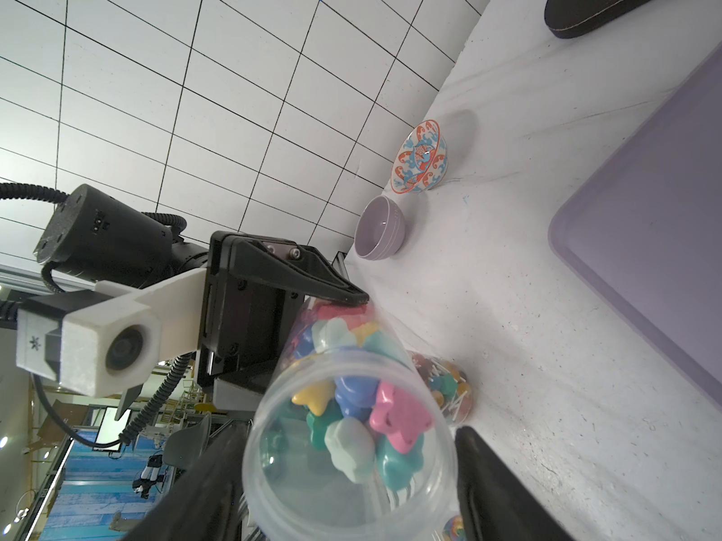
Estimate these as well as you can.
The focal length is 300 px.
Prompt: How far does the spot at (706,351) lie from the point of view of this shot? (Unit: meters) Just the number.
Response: 0.220

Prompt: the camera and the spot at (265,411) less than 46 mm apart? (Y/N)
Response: N

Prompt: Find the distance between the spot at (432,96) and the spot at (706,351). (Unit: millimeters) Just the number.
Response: 606

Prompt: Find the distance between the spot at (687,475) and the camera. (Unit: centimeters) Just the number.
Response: 21.4

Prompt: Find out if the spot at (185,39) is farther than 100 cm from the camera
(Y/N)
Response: N

